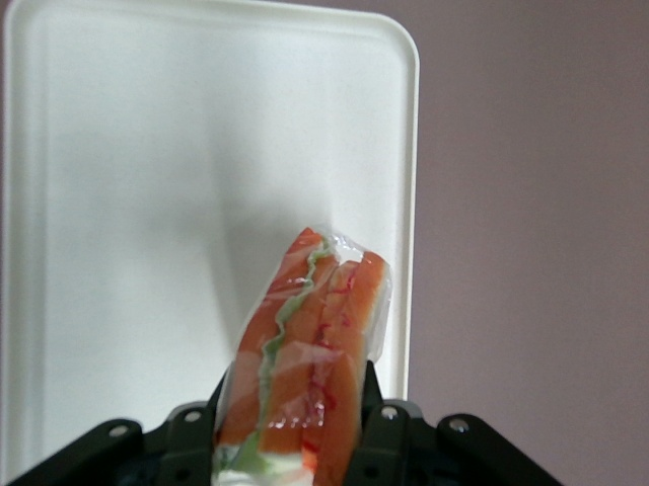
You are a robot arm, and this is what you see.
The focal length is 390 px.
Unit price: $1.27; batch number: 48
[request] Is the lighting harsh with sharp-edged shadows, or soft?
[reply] The lighting is soft, with a blurry-edged shadow.
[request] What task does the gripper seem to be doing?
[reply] It seems to be picking up or placing a plastic-wrapped sandwich at a white tray.
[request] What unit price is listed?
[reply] $1.27
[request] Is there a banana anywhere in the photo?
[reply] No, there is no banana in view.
[request] Tell me: the sandwich at (303, 345) or the tray at (121, 203), which is nearer the camera? Tell me briefly.
[reply] Looks like the sandwich.
